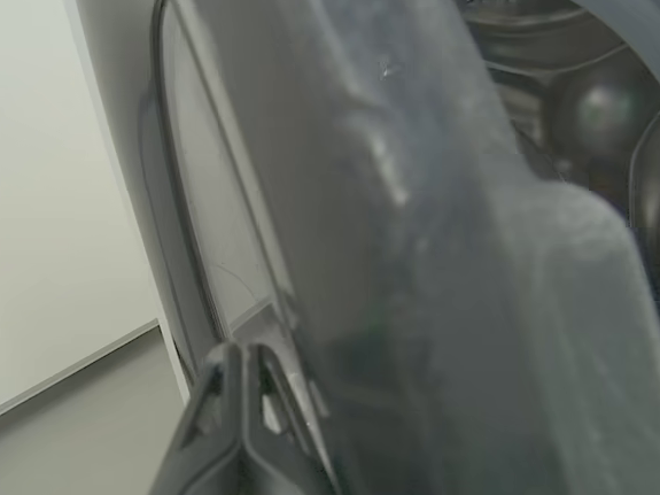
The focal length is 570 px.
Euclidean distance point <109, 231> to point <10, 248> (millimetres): 196
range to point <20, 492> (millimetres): 841
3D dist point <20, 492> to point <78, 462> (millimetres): 110
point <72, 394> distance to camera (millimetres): 1126
